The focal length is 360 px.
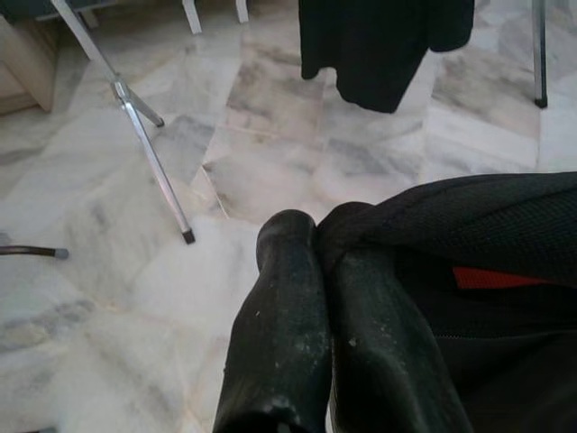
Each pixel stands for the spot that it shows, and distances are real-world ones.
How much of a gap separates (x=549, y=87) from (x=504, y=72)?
5.15 inches

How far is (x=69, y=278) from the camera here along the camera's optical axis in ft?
2.808

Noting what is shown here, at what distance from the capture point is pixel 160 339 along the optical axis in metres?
0.767

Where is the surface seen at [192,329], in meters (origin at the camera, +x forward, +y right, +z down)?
(0.772, -0.207, 0.237)

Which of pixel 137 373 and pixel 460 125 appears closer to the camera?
pixel 137 373

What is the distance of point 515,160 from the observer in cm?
93.6

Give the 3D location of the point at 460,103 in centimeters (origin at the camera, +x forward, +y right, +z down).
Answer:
(105.6, 49.6, -33.4)

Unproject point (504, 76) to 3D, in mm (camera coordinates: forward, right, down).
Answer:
(1107, 655, -433)

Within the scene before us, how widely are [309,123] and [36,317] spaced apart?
2.752 feet

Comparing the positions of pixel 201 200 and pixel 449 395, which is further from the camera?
pixel 201 200

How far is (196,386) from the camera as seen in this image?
0.718 meters

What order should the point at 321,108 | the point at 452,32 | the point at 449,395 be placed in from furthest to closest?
the point at 321,108, the point at 452,32, the point at 449,395

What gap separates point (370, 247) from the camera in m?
0.071

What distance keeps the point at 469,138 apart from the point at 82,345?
1072 mm

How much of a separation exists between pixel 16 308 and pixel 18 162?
1.482 feet

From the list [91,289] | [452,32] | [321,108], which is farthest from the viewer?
[321,108]

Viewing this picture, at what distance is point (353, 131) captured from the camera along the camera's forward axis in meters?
1.024

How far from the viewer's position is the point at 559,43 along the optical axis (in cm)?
117.8

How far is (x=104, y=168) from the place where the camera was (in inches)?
39.78

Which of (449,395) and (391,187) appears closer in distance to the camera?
(449,395)

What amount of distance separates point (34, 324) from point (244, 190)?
56.6 cm

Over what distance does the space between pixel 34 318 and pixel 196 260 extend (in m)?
0.384

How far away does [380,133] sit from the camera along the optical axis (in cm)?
101.0
